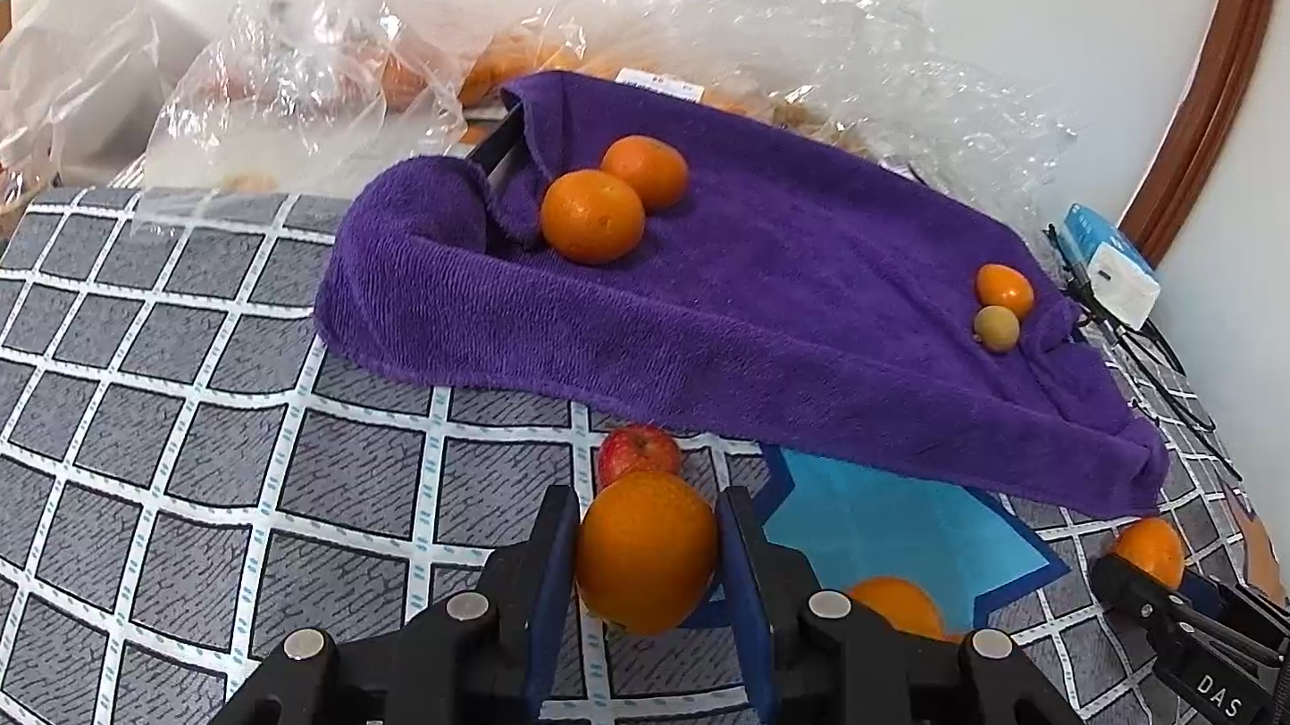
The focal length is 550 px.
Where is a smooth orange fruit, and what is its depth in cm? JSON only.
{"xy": [647, 545], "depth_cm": 10.1}
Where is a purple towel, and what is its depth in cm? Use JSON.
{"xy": [800, 304], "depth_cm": 23.0}
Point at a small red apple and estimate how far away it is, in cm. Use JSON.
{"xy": [632, 449], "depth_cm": 14.0}
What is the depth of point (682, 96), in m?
0.317
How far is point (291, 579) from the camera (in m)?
0.105
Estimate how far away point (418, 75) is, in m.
0.238
